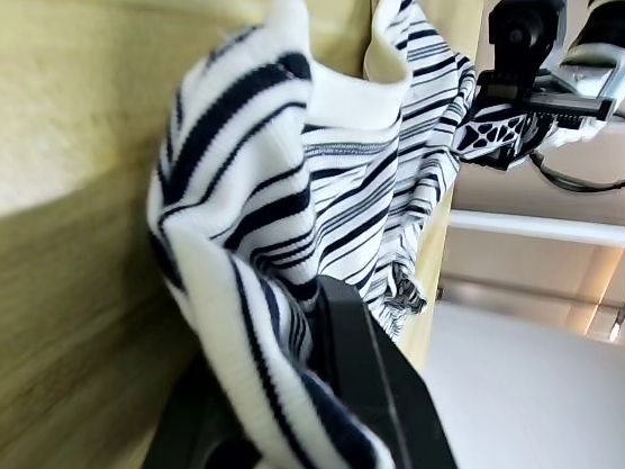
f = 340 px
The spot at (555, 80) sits 296 mm from the camera.
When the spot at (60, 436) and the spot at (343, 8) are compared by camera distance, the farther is the spot at (343, 8).
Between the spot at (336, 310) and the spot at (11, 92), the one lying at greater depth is the spot at (336, 310).
